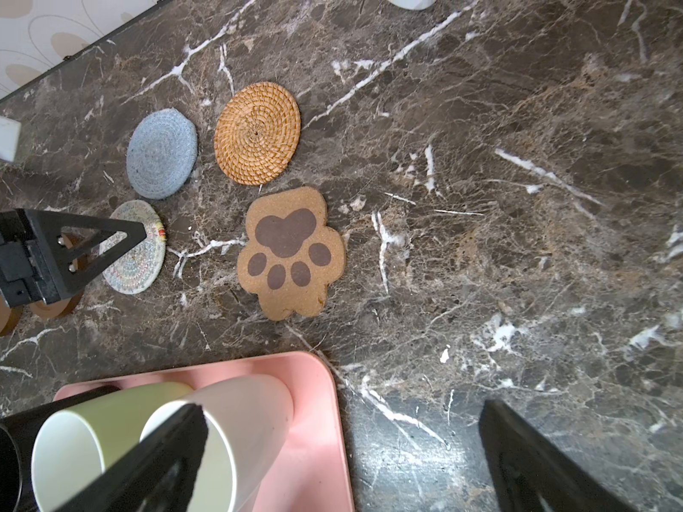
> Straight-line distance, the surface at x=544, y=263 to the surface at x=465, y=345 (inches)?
3.4
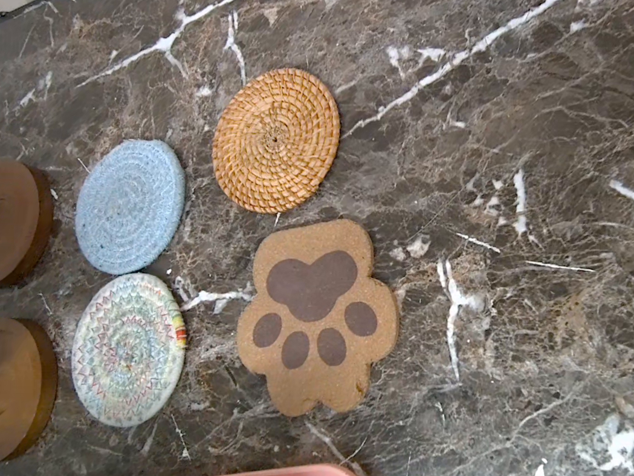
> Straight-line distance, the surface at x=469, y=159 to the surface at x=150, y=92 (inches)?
11.3
